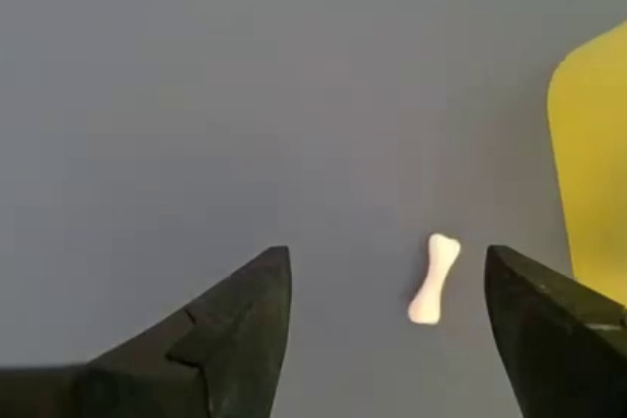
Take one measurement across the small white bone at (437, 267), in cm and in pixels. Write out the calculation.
Physical size ≈ 2.6 cm
Edge pixels: (420, 324), (447, 236)
Size in pixels = √((447 − 420)² + (324 − 236)²) = 92 px
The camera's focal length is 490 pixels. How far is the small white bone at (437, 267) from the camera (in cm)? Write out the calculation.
Distance from the camera = focal length × physical size ÷ size in pixels = 490 × 2.6 ÷ 92 = 13.8 cm
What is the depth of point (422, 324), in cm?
14.0
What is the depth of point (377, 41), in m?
0.135
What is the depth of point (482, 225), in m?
0.145
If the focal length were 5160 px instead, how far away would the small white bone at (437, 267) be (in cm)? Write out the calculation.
Distance from the camera = focal length × physical size ÷ size in pixels = 5160 × 2.6 ÷ 92 = 145.8 cm
